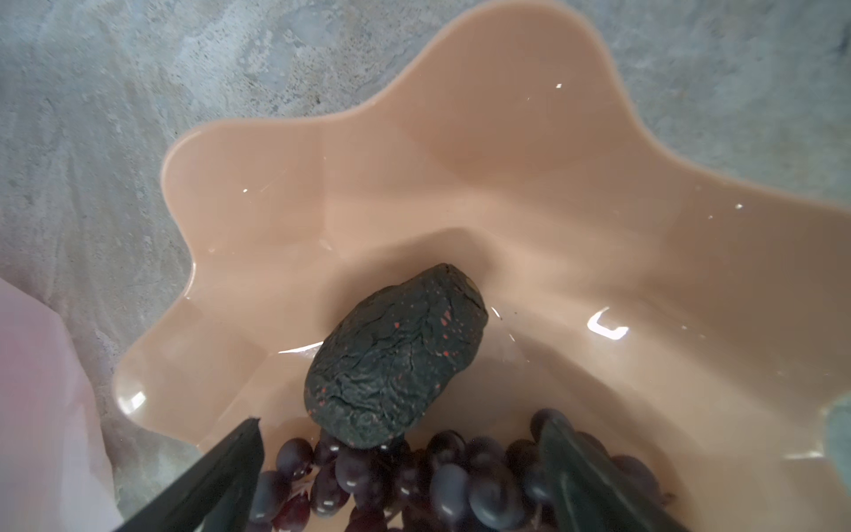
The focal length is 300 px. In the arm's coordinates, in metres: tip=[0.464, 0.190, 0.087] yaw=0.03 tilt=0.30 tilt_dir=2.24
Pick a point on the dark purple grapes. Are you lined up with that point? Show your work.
Dark purple grapes: pixel (414, 479)
Going straight down, the gripper lands at: (417, 398)
Error right in the picture: about -0.002 m
Error up in the picture: about -0.044 m
Picture right, in the arm's axes = (cos(yaw), sin(yaw)) = (cos(0.03), sin(0.03)) = (1.000, 0.030)
Picture up, in the arm's axes = (-sin(yaw), cos(yaw)) = (-0.030, 1.000)
Move = error right * picture right + error up * picture up = -0.002 * (1.000, 0.030) + (-0.044) * (-0.030, 1.000) = (-0.001, -0.044) m
Target = tip + move = (0.464, 0.190) + (-0.001, -0.044) = (0.463, 0.146) m
Length of the move = sqrt((-0.001)^2 + (-0.044)^2) = 0.044 m
Lined up (within 0.02 m)? 0.044 >= 0.02, so no
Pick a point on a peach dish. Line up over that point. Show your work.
Peach dish: pixel (414, 161)
Going straight down, the gripper lands at: (417, 398)
Error right in the picture: about -0.004 m
Error up in the picture: about 0.080 m
Picture right, in the arm's axes = (cos(yaw), sin(yaw)) = (cos(0.03), sin(0.03)) = (1.000, 0.030)
Picture up, in the arm's axes = (-sin(yaw), cos(yaw)) = (-0.030, 1.000)
Move = error right * picture right + error up * picture up = -0.004 * (1.000, 0.030) + 0.080 * (-0.030, 1.000) = (-0.006, 0.080) m
Target = tip + move = (0.464, 0.190) + (-0.006, 0.080) = (0.458, 0.270) m
Length of the move = sqrt((-0.006)^2 + 0.080^2) = 0.080 m
Lined up to begin with (within 0.02 m)? 0.080 >= 0.02, so no
